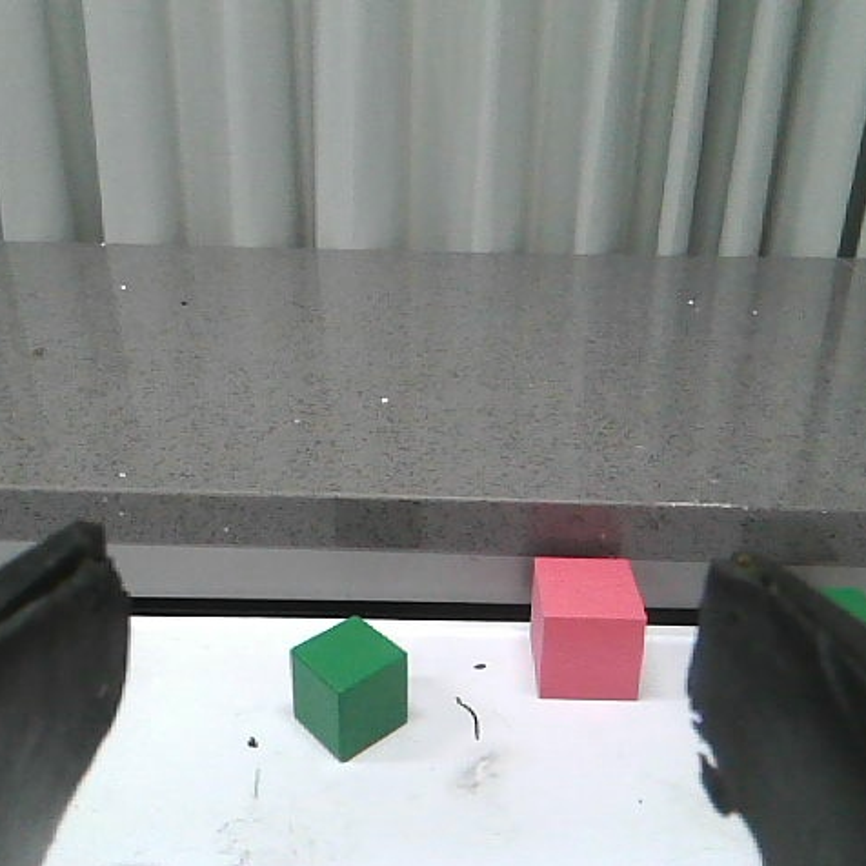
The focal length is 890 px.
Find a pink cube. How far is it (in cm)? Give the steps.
Pixel: (586, 599)
Opposite edges: (589, 559), (589, 697)
Size in the image = 697 - 559 = 138 px
True size ≈ 8.2 cm
Distance = focal length × true size / size in the image = 890 × 8.2 / 138 = 52.9 cm
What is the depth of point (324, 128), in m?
1.11
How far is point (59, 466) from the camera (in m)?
0.60
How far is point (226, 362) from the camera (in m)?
0.78
